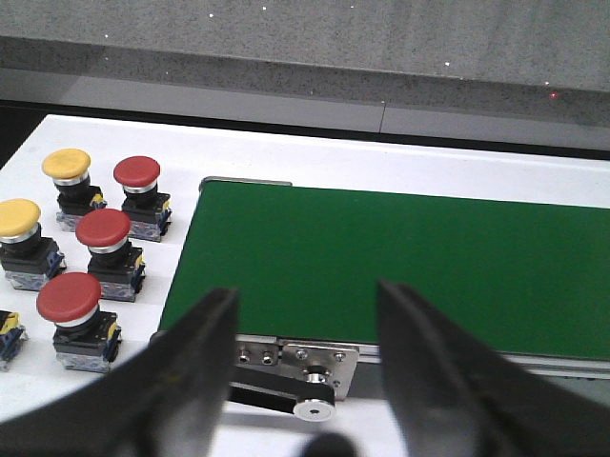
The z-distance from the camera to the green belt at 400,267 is thirty-five centimetres.
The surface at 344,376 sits thirty-two centimetres from the camera.
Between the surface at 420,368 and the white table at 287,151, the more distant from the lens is the white table at 287,151.
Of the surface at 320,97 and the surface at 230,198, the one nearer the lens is the surface at 230,198.
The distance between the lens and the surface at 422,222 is thirty-eight centimetres.
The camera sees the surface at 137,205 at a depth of forty-one centimetres.
